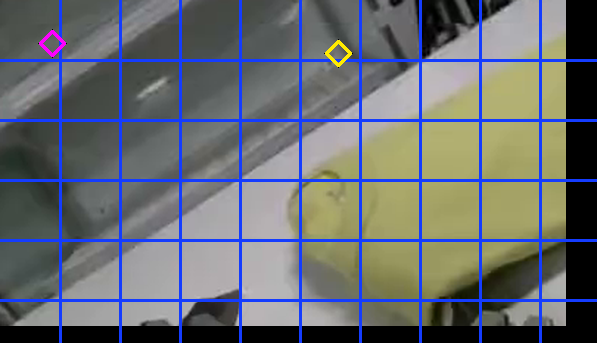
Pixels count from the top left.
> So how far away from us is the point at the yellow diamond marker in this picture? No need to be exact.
The camera is 1.4 metres from the point at the yellow diamond marker.
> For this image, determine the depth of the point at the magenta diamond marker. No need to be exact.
Roughly 1.4 metres.
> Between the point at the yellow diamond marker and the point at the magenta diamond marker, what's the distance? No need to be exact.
Close to 0.8 metres.
